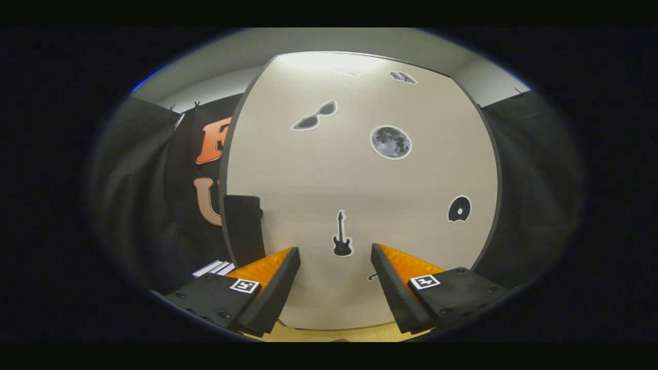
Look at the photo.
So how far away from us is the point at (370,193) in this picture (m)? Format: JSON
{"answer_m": 0.170}
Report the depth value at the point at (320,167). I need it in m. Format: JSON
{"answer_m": 0.165}
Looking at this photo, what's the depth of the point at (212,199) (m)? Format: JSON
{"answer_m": 0.672}
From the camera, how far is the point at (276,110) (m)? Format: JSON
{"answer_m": 0.163}
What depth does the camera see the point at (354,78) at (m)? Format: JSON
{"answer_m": 0.176}
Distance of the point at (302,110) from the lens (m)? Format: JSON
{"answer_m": 0.166}
